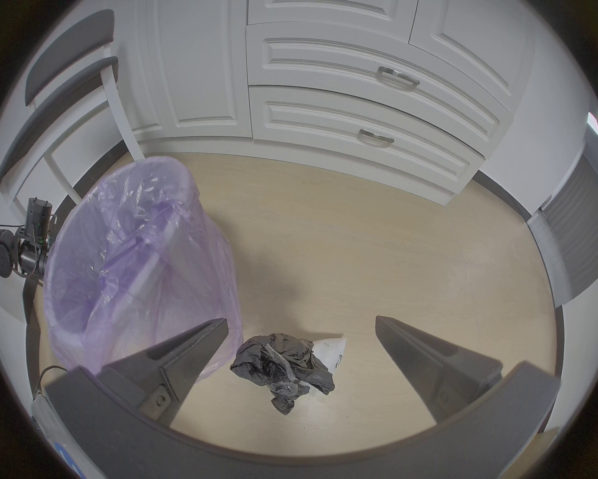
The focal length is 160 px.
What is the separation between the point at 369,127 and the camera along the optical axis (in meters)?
0.39

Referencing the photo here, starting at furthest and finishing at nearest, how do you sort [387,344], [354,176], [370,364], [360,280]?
[354,176] → [360,280] → [370,364] → [387,344]

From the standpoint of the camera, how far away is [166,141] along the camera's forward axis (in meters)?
0.54

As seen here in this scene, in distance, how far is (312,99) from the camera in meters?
0.36

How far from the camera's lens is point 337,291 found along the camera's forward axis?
0.33 m

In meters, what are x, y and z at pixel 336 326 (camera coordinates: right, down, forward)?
(0.074, 0.168, 0.286)

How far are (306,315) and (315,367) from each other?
0.17 meters

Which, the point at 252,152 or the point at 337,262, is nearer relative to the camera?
the point at 337,262

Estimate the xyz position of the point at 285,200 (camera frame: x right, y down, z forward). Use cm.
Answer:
(-3.7, -11.3, 45.6)

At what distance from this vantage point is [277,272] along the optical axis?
1.116 ft

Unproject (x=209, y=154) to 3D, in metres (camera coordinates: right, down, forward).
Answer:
(-0.380, -0.362, 0.586)

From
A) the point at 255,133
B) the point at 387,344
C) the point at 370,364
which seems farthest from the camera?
the point at 255,133

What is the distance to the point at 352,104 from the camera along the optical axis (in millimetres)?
350

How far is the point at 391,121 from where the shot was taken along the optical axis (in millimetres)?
354

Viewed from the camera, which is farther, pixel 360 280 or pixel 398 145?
pixel 398 145

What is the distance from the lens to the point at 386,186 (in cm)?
54.2

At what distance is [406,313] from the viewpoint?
0.30 meters

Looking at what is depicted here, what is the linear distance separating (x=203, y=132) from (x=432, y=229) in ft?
2.98

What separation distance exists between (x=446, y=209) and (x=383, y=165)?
35.3 centimetres

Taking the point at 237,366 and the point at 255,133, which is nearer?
the point at 237,366

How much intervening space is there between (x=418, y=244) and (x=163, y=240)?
549 millimetres

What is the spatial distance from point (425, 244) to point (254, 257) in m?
0.49

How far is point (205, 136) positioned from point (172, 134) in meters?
0.18
